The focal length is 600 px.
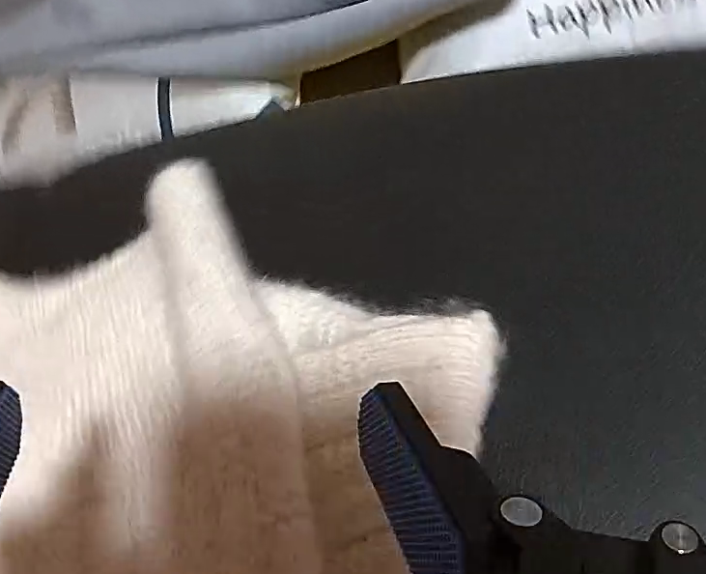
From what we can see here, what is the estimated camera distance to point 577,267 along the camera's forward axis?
7.85 inches

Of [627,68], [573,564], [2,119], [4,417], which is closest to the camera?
[573,564]

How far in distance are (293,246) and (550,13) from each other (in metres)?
0.364

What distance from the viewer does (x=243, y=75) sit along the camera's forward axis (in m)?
0.526

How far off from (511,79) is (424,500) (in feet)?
0.734

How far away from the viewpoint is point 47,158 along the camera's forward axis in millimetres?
564

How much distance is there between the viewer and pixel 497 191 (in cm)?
22.8

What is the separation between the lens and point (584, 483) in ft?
0.520

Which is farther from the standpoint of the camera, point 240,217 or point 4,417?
point 240,217

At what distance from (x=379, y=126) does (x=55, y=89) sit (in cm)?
49.1

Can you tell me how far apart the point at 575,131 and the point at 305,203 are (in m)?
0.121

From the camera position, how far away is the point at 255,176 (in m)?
0.277

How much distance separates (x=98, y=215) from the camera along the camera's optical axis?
0.301 meters

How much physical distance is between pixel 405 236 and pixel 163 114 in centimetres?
39.1

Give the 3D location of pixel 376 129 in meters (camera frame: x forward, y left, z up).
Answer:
(0.269, -0.012, 0.071)

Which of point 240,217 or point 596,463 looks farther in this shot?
point 240,217

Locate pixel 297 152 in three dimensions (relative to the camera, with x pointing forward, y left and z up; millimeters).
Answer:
(277, 25, 64)

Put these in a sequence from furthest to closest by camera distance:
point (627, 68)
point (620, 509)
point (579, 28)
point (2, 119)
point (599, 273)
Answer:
point (2, 119) → point (579, 28) → point (627, 68) → point (599, 273) → point (620, 509)

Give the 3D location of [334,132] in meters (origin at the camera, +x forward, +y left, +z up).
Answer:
(0.277, 0.007, 0.072)

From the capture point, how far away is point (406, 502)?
0.304 feet

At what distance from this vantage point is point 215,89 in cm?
53.6

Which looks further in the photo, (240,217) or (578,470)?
(240,217)

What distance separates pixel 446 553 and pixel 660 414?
11.8 centimetres
